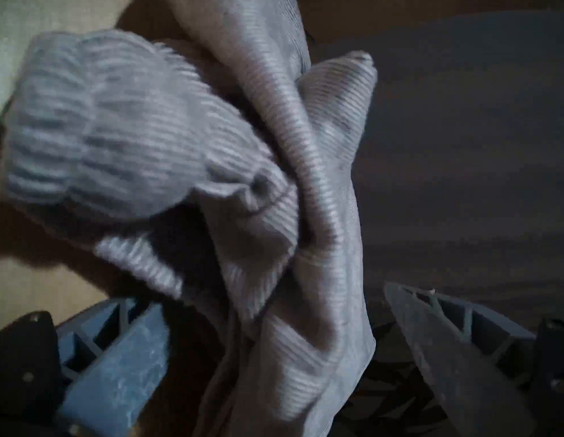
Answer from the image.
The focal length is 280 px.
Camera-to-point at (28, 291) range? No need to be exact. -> 7 cm
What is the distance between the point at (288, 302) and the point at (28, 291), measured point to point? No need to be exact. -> 7 cm
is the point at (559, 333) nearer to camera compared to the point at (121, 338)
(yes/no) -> Yes
